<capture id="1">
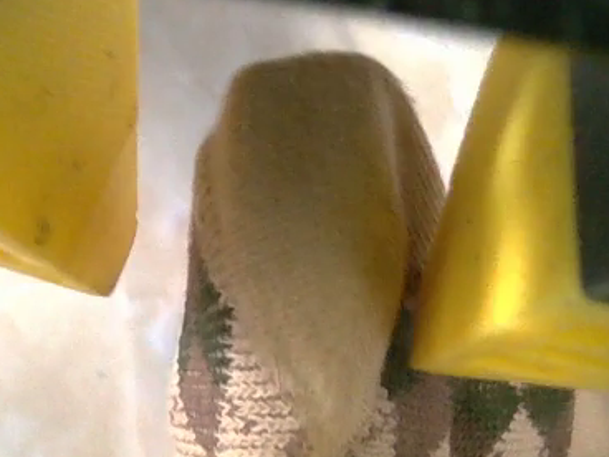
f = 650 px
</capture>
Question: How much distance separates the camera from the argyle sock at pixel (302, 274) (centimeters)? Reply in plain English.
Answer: 9.2 centimetres from the camera.

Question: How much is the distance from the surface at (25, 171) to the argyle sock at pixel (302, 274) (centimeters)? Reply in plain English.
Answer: Best guess: 3.9 centimetres.

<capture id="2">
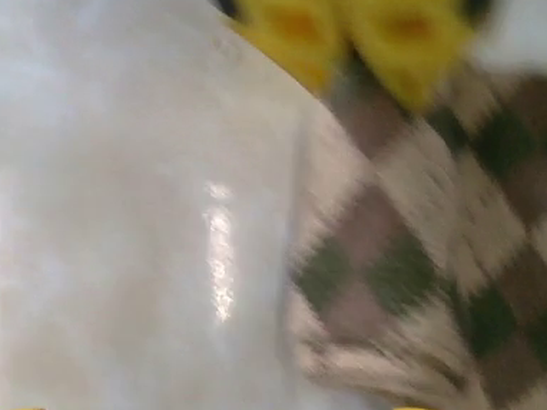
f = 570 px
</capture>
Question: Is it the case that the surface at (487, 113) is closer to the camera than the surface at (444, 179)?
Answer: no

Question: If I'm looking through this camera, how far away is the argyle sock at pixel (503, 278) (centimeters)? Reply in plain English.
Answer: 12.9 centimetres.

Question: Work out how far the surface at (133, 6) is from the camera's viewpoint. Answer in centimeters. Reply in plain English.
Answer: 14.4 centimetres or so.

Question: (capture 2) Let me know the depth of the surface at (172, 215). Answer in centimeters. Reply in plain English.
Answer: It's 13.1 centimetres away.

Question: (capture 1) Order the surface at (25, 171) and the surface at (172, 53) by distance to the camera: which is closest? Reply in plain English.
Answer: That's the surface at (25, 171).

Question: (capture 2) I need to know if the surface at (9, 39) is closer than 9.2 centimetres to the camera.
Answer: no

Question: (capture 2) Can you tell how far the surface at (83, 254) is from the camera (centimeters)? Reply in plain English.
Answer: About 12.5 centimetres from the camera.

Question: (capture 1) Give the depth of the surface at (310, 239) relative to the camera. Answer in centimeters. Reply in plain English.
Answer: Looks like 9.3 centimetres.

